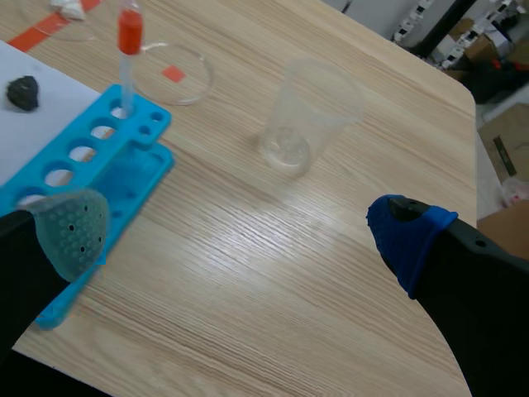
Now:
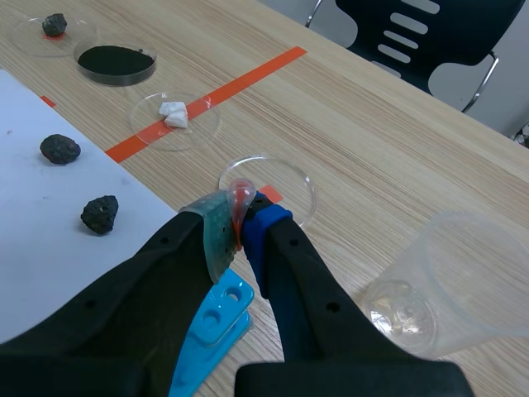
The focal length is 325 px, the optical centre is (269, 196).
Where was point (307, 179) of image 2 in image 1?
[201, 58]
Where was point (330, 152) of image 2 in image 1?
[221, 39]
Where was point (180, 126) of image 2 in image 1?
[78, 17]
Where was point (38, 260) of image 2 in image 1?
out of view
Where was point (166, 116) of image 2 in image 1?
[61, 7]
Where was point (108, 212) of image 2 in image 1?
[32, 90]
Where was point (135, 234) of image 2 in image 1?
[62, 109]
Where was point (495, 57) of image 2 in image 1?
out of view
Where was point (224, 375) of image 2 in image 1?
[161, 194]
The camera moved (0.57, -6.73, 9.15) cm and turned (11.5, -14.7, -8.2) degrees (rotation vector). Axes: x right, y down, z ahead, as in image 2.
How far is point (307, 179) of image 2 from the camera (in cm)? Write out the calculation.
In image 1: (201, 58)
Lens distortion: small
With the camera's turn undone = (201, 58) rotated by (-11.5, 14.7, 8.2) degrees = (301, 129)
Shift in y = 129 − 179 = -50 px
Pixels from centre = 129 − 196 = -67 px
Depth = (focal length × move down − pixels from centre × move ahead) ÷ shift = (325 × (-6.73) − (-67) × 9.15) ÷ (-50) = (-2187.25 − (-613.05)) ÷ (-50) = -1574.2 ÷ (-50) = 31.5 cm
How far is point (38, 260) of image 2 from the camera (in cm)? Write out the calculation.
In image 1: out of view, so can't triangulate
Depth by eye ≈ 23.2 cm
